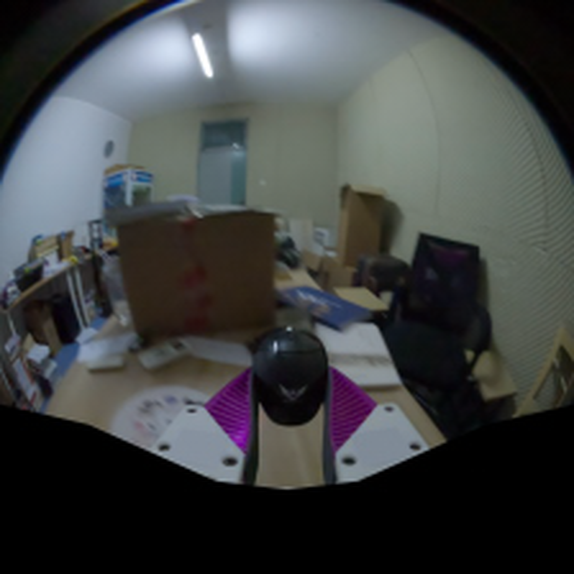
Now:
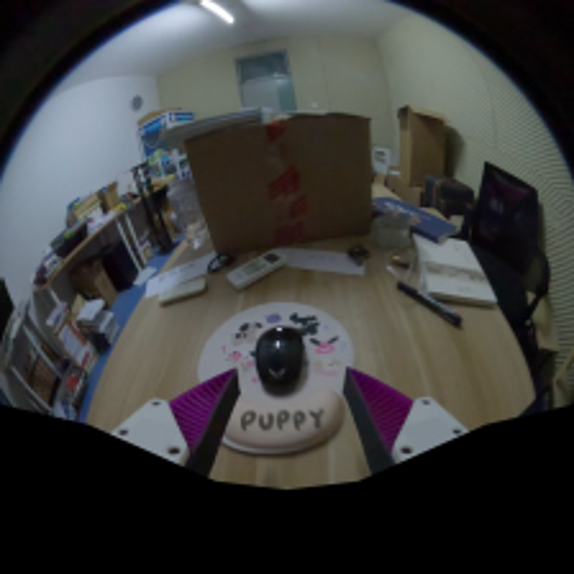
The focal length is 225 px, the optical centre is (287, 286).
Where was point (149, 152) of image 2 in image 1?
[108, 208]
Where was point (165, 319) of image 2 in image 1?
[91, 383]
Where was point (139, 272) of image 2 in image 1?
[82, 330]
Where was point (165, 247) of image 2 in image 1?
[106, 310]
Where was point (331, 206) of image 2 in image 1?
[236, 300]
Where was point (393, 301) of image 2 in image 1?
hidden
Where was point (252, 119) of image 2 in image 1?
[172, 212]
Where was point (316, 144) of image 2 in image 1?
[223, 242]
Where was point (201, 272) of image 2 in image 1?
[122, 350]
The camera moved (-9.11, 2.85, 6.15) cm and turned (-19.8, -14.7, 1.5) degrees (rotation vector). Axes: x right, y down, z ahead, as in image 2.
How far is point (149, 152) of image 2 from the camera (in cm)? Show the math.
In image 1: (108, 208)
Lens distortion: too large to triangulate
Depth by eye ≈ 253.5 cm
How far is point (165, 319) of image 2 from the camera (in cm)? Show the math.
In image 1: (91, 383)
Lens distortion: too large to triangulate
Depth by eye ≈ 41.3 cm
